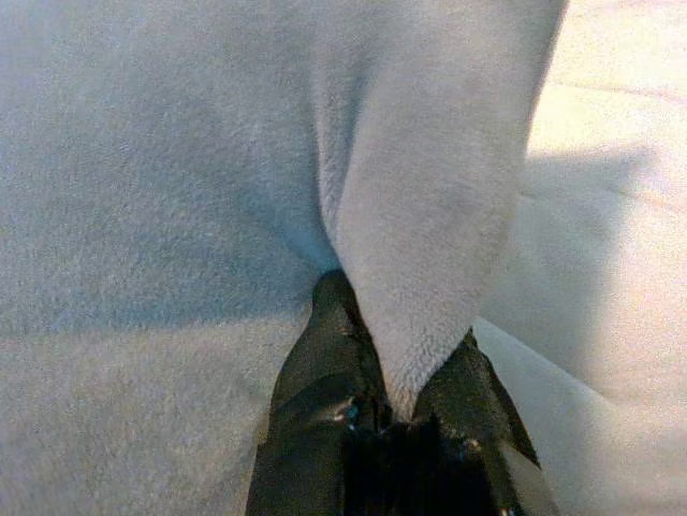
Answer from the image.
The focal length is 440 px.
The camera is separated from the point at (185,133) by 9.1 cm.
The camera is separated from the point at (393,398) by 6.4 cm.
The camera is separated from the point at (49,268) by 8.6 cm.
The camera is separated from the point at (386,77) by 8.2 cm.
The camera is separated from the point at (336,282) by 8.4 cm.
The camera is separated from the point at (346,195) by 8.4 cm.
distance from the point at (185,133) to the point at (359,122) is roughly 3.6 cm
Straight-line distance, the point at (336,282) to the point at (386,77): 3.9 cm.
